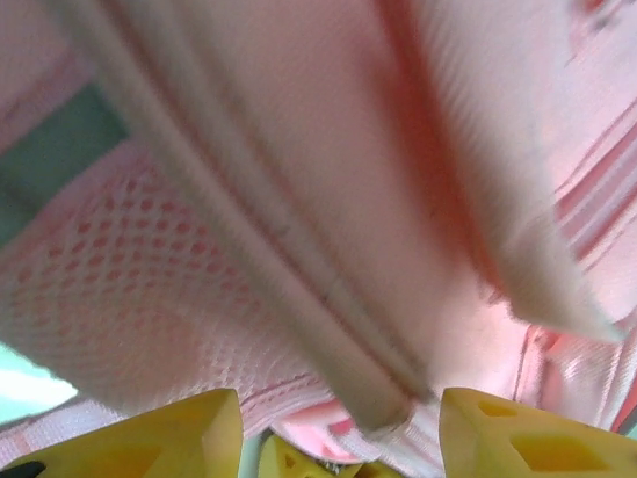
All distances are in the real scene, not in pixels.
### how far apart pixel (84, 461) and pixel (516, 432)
65 millimeters.

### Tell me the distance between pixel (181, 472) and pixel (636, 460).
63 millimeters.

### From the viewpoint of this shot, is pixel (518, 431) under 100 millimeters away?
Yes.

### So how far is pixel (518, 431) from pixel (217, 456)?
50 millimeters.

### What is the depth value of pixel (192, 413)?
81 millimeters.

